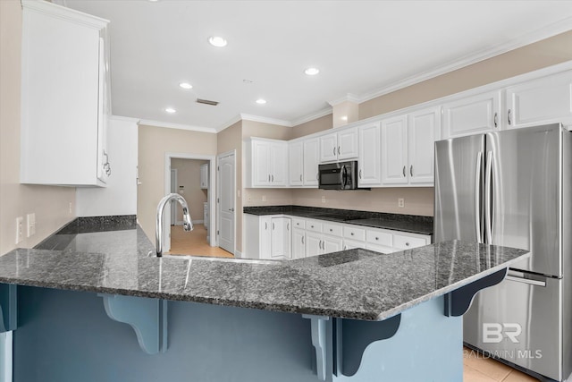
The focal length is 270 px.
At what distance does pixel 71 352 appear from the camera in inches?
39.0

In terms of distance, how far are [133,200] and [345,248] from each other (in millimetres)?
2703

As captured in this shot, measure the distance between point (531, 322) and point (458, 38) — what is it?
2.42 meters

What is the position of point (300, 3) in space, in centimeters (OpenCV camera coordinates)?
(11, -142, 206)

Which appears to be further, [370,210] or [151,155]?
[151,155]

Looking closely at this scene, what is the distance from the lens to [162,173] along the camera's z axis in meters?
5.57

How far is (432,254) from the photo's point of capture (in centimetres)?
96

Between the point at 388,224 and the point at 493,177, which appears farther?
the point at 388,224

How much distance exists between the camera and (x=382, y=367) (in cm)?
93

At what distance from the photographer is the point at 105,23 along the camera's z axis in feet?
5.08

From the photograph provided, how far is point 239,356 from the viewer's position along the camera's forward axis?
0.84 meters

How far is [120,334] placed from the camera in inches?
36.7

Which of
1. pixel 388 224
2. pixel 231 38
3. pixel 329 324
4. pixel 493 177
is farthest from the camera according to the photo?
pixel 388 224

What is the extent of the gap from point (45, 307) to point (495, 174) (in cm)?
277

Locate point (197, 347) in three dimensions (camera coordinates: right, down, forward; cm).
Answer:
(-28, 49, 86)

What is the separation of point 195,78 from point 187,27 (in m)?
1.09

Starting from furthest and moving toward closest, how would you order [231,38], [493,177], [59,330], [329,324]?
[231,38]
[493,177]
[59,330]
[329,324]

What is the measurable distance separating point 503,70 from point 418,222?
1763mm

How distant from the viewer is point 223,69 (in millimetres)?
3160

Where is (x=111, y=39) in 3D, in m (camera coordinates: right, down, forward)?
(-1.61, -1.39, 2.52)

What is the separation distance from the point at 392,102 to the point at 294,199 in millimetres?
2742

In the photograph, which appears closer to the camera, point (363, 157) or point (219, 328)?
point (219, 328)

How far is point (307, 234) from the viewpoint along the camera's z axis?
423 centimetres
